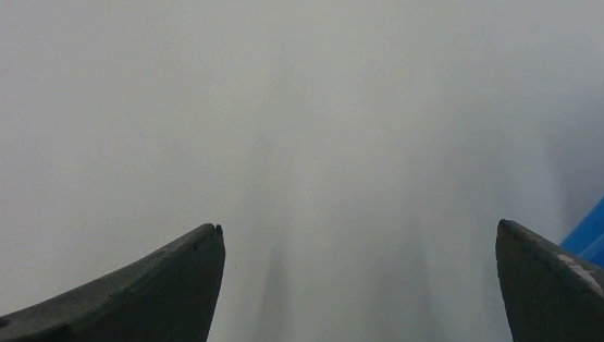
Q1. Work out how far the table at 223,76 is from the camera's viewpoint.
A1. ~26.7 centimetres

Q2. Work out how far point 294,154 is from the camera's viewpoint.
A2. ~23.7 centimetres

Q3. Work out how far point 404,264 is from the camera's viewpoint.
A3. ~20.3 centimetres

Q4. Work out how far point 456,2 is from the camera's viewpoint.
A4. ~27.8 centimetres

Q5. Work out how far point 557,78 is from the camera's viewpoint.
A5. ~24.2 centimetres

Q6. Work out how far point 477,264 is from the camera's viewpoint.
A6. ~19.8 centimetres

